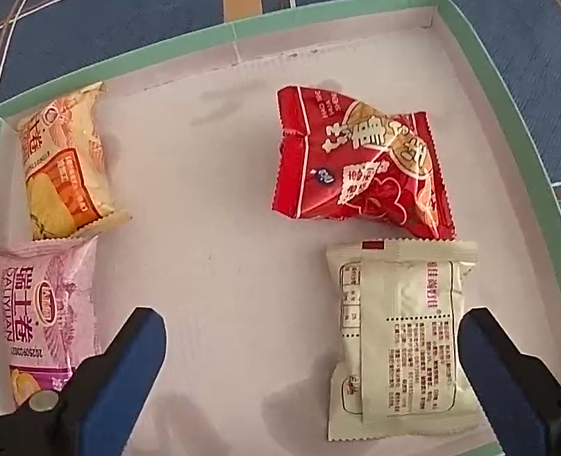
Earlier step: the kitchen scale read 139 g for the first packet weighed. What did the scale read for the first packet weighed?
139 g

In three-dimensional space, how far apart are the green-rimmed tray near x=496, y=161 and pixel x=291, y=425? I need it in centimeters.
16.1

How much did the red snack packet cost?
Can't tell from the photo

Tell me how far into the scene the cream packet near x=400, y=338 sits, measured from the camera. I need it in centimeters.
16.2

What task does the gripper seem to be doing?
Picking up or placing packaged snacks

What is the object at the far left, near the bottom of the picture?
A purple snack packet

